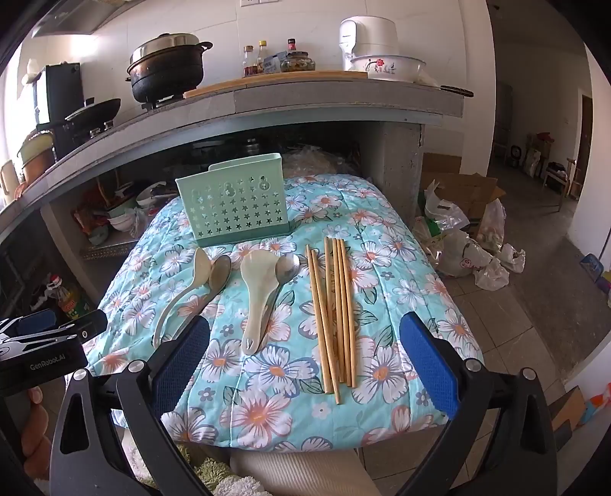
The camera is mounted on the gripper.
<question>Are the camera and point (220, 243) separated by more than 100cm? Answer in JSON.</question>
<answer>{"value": false}</answer>
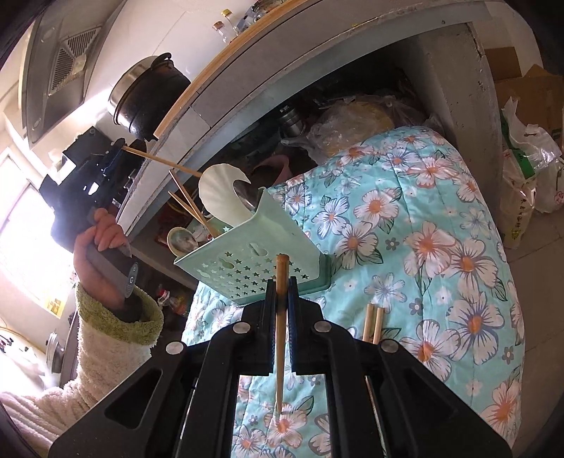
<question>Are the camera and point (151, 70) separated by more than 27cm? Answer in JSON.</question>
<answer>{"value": true}</answer>
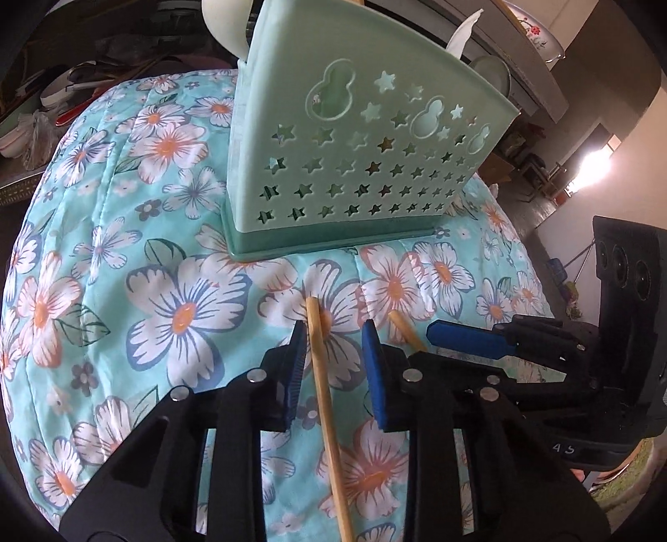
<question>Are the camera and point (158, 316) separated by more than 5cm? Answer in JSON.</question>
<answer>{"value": true}</answer>
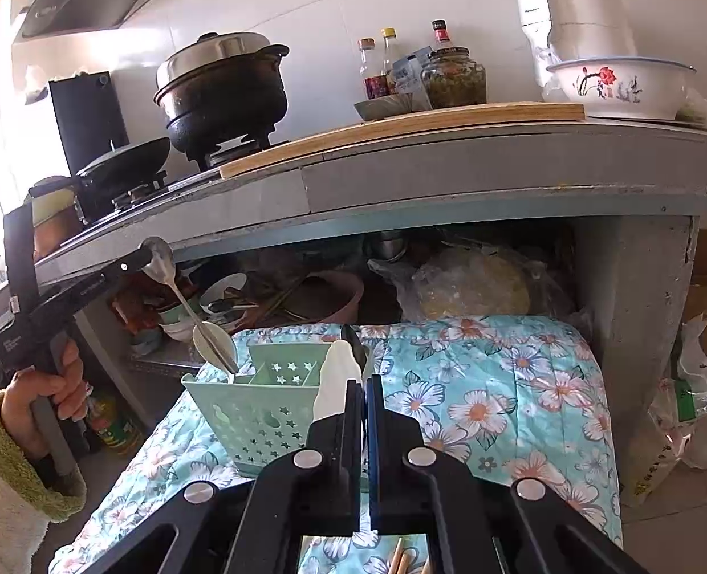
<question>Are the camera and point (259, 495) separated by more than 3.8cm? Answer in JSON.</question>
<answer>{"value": true}</answer>
